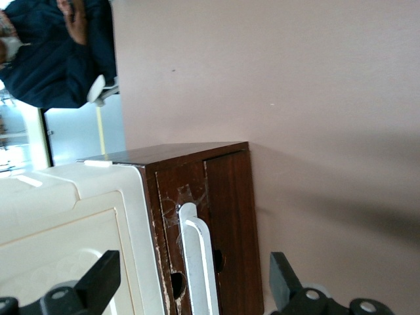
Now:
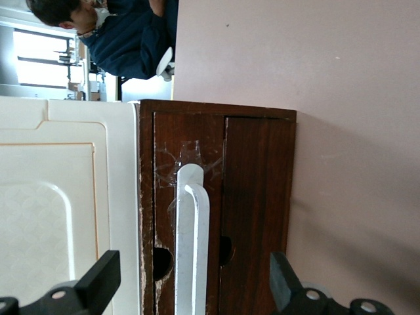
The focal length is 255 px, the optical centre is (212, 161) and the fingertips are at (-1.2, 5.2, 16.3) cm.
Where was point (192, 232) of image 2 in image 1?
[197, 254]
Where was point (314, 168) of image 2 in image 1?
[269, 182]
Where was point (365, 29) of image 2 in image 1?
[288, 86]
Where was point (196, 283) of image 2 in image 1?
[210, 291]
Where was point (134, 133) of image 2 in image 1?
[142, 191]
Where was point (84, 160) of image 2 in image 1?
[110, 222]
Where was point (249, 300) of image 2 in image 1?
[241, 292]
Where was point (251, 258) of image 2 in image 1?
[236, 260]
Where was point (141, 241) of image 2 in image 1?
[161, 272]
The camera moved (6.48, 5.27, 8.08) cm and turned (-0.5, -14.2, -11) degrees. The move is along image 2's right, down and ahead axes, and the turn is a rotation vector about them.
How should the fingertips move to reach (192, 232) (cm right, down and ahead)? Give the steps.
Match in image 1: (197, 254)
Lens distortion: small
Corrected for the turn = (197, 254) rotated by (0.5, 14.2, 11) degrees = (243, 254)
Parallax in x = 243 - 192 = 51 px
Pixels from centre = 243 - 212 = 31 px
Depth = (focal length · move right - pixels from centre · move ahead) / parallax = (255 · 6.48 - 31 · 8.08) / 51 = (1652.4 - 250.48) / 51 = 1401.92 / 51 = 27.5 cm
Right of the camera = (x - centre x) · depth / focal length = (192 - 212) · 27.5 / 255 = -2.2 cm
Down from the camera = (y - centre y) · depth / focal length = (232 - 161) · 27.5 / 255 = 7.7 cm
Offset = (right, down, depth) - fingertips = (-2.2, 7.7, 27.5) - (-1.2, 5.2, 16.3) = (-1.0, 2.5, 11.2) cm
Would closing now pinch that exact spot? no
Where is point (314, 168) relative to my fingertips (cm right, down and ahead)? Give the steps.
Match in image 1: (269, 182)
Lens distortion: small
Corrected for the turn = (269, 182) rotated by (0.5, 14.2, 11) degrees = (335, 199)
Parallax in y = 199 - 168 = 31 px
Pixels from centre = 199 - 161 = 38 px
Depth = (focal length · move down - pixels from centre · move ahead) / parallax = (255 · 5.27 - 38 · 8.08) / 31 = (1343.85 - 307.04) / 31 = 1036.81 / 31 = 33.4 cm
Right of the camera = (x - centre x) · depth / focal length = (314 - 212) · 33.4 / 255 = 13.4 cm
Down from the camera = (y - centre y) · depth / focal length = (168 - 161) · 33.4 / 255 = 0.9 cm
Offset = (right, down, depth) - fingertips = (13.4, 0.9, 33.4) - (-1.2, 5.2, 16.3) = (14.6, -4.3, 17.1) cm
Would closing now pinch that exact spot? no
